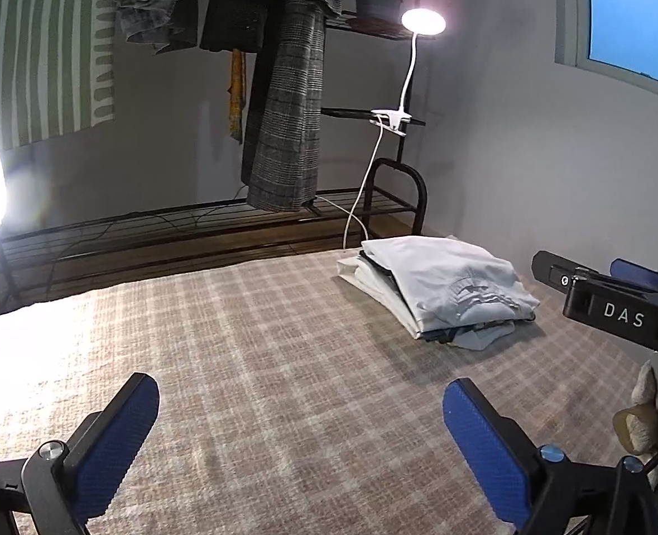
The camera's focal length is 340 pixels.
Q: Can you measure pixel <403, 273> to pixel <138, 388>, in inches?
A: 15.4
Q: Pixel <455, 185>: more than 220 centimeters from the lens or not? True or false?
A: false
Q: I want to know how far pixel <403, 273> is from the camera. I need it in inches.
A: 17.6
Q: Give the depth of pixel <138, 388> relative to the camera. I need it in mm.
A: 89
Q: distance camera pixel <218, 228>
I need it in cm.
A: 88.9
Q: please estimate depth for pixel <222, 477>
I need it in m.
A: 0.246
